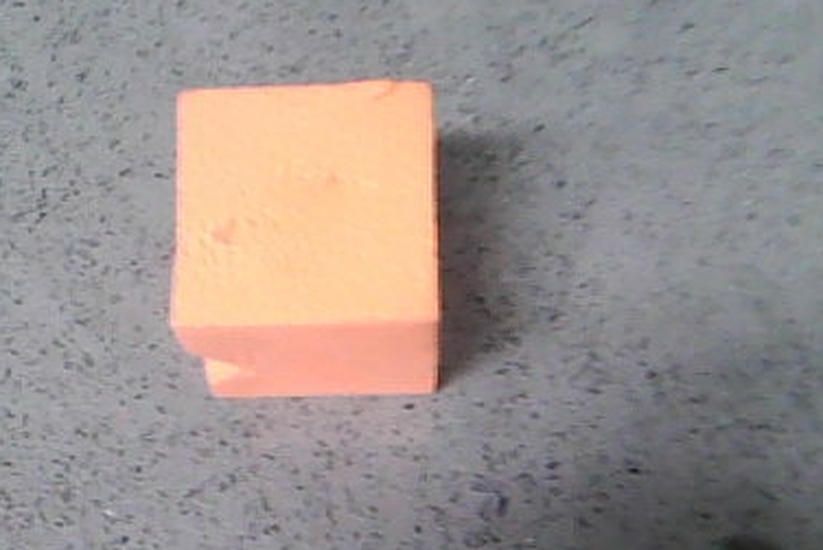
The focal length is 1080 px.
From this photo, how wide is the orange cube located at x=307, y=283? I need it in mm. Answer in JSON. -> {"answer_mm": 58}
Give me the depth of the orange cube located at x=307, y=283. I need it in mm. Answer in JSON. -> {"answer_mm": 237}
